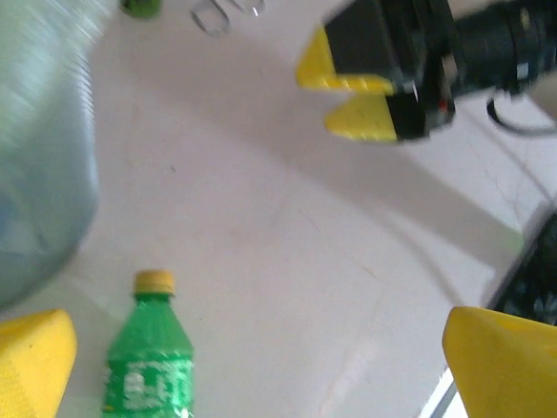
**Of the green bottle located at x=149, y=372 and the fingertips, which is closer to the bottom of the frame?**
The green bottle located at x=149, y=372 is nearer the bottom of the frame than the fingertips.

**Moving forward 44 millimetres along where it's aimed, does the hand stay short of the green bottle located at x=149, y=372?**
Yes.

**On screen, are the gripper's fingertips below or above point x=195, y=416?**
In the picture, the gripper's fingertips are above point x=195, y=416.

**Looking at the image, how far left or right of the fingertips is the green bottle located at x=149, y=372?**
69 millimetres left, more or less.

